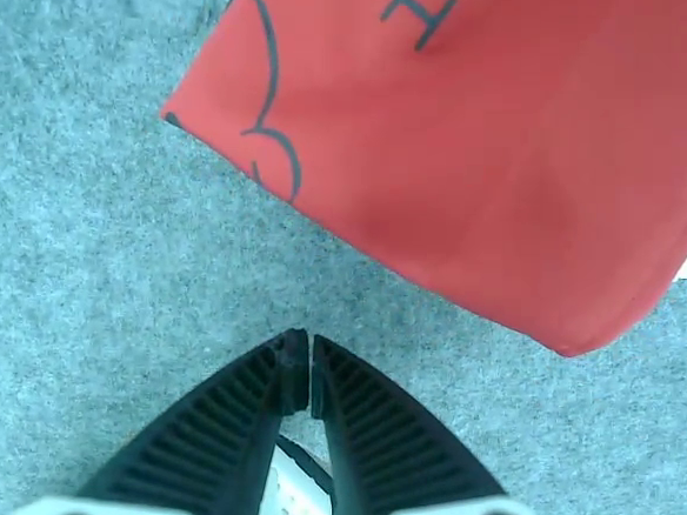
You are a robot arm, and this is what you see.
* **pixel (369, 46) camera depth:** 6 inches.
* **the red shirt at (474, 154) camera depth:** 6 inches.
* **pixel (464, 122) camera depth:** 6 inches.
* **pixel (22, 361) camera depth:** 10 inches.
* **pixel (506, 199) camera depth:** 6 inches.
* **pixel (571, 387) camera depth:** 10 inches.
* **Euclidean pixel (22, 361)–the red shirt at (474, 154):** 9 inches.
